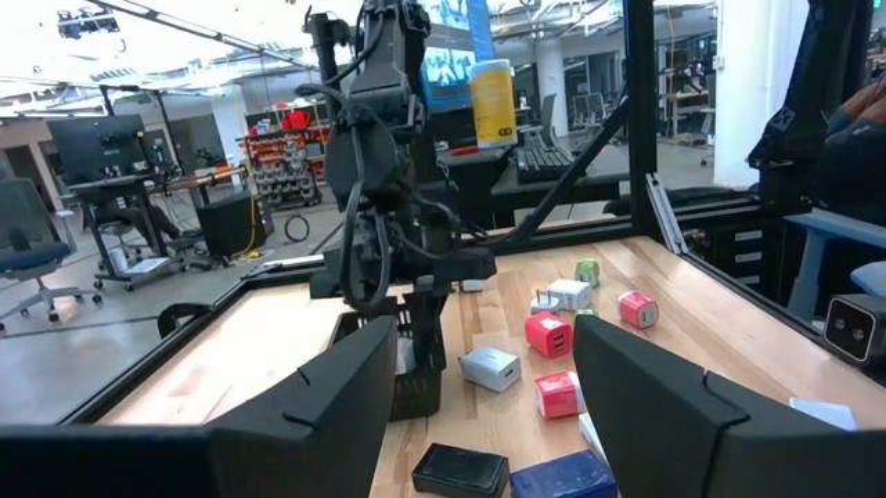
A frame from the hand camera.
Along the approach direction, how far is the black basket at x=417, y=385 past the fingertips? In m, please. 0.231 m
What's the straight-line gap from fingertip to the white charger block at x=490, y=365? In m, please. 0.324 m
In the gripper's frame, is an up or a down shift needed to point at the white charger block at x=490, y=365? down
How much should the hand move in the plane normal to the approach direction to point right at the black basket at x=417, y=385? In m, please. 0.037 m left / 0.186 m down
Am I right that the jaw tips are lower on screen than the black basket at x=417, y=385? no
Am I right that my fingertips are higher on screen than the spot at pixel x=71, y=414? yes
